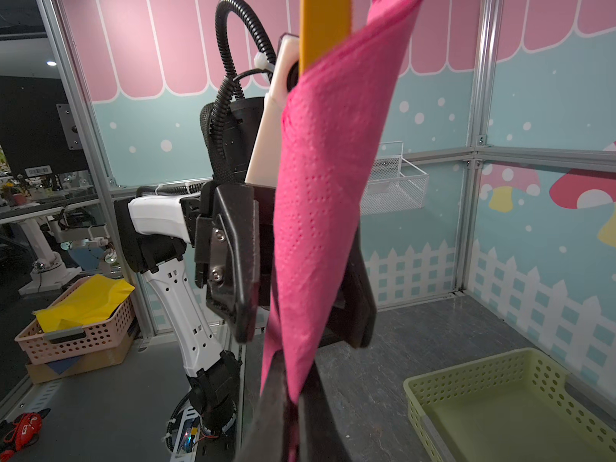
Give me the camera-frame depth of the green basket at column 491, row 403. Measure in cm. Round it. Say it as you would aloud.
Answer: fifty-four centimetres
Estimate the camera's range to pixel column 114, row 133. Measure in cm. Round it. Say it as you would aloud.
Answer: sixty-one centimetres
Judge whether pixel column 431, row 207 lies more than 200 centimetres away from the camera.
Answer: no
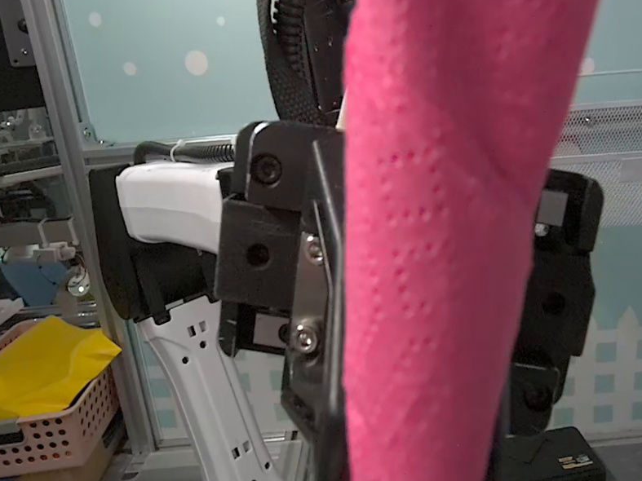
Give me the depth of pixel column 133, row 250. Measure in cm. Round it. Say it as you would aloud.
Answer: forty-six centimetres
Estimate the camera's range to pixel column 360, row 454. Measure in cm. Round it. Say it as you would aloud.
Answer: six centimetres
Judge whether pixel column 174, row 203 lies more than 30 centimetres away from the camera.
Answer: yes
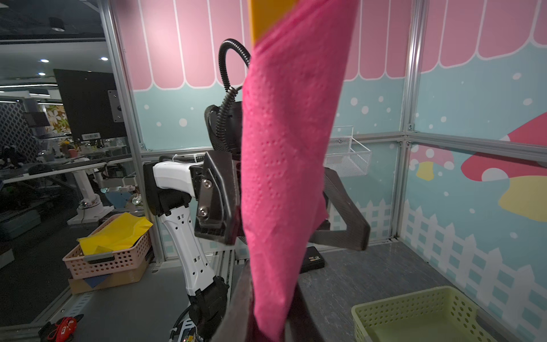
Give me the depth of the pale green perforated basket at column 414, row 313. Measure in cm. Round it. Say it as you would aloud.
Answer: forty-nine centimetres
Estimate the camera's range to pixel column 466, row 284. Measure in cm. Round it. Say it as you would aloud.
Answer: sixty centimetres
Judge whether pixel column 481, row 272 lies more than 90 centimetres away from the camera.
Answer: no
